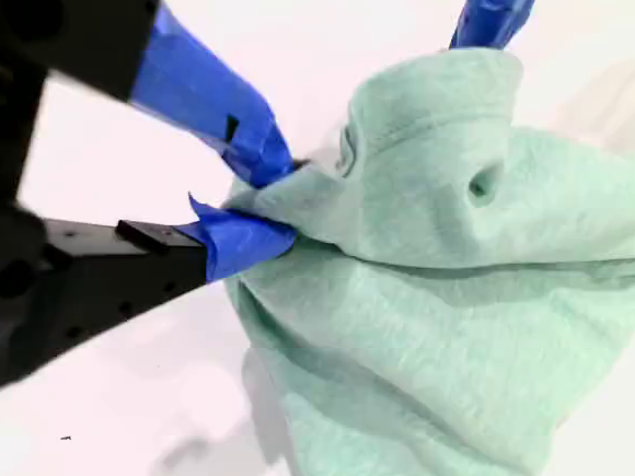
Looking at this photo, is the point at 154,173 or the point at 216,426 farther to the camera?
the point at 154,173

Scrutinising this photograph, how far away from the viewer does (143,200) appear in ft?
1.000

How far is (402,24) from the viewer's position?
0.374m

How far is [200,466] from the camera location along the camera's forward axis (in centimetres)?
19.3

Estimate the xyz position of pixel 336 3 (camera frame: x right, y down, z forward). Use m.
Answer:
(0.017, -0.225, 0.413)

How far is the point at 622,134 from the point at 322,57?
0.218 meters

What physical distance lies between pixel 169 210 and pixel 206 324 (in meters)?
0.096

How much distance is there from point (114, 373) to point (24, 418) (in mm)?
42

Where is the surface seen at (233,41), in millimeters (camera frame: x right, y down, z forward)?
(-71, -186, 410)

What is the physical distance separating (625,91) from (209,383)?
0.941 ft

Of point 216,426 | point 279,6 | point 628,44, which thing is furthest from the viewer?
point 279,6

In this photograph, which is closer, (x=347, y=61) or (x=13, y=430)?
(x=13, y=430)

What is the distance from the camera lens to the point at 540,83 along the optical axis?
29.3cm

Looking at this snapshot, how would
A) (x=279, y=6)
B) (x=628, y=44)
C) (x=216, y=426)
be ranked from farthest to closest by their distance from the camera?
(x=279, y=6) > (x=628, y=44) > (x=216, y=426)

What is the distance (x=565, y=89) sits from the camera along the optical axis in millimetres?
285

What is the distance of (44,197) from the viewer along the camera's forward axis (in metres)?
0.327

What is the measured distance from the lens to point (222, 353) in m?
0.222

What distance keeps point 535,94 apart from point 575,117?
0.032 m

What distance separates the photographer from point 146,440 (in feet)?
0.671

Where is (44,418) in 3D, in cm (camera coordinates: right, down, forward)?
(-12.1, 8.8, 22.1)

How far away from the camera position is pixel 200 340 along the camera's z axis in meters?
0.229

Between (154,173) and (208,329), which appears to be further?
(154,173)

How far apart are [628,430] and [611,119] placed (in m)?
0.183
